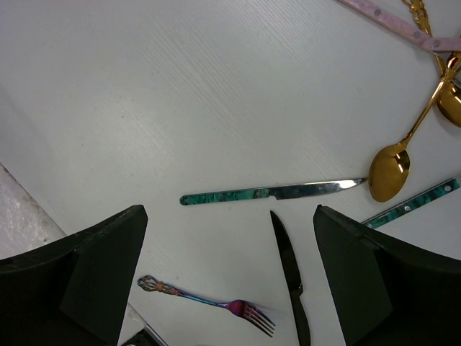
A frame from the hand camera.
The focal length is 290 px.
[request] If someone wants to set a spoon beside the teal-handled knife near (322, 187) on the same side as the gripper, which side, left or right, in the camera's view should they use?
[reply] Left.
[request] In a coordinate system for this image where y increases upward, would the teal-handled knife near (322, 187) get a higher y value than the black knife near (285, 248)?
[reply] Yes.
